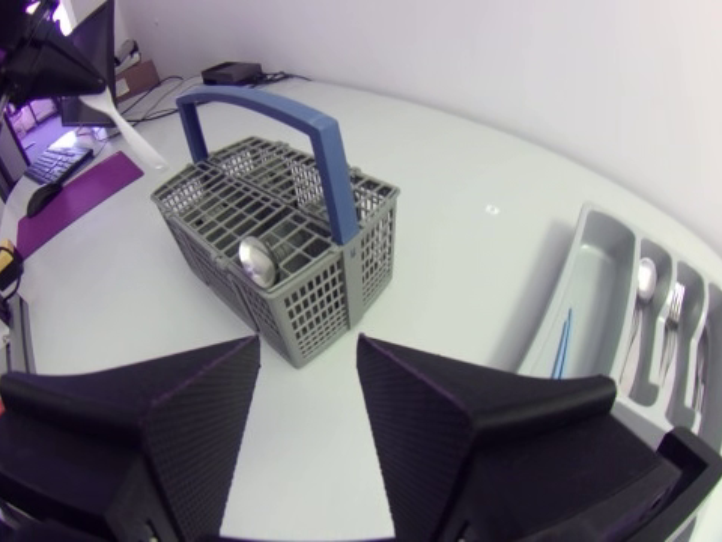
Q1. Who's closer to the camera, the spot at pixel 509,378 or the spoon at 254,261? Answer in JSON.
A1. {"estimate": "spot at pixel 509,378"}

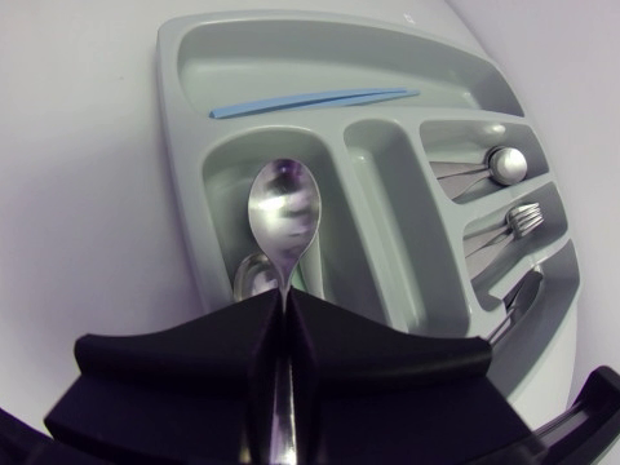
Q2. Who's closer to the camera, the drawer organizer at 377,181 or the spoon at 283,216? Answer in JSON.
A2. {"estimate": "spoon"}

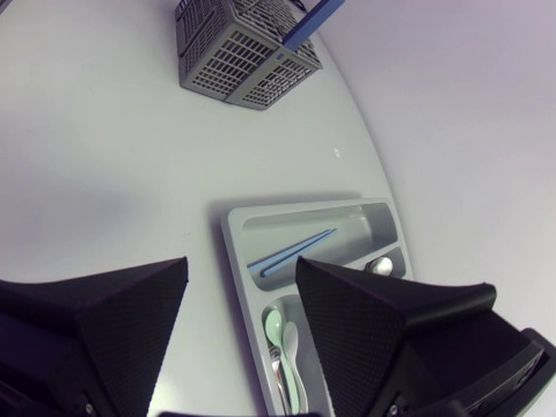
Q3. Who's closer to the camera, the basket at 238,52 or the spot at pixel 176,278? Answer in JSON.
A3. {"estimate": "spot at pixel 176,278"}

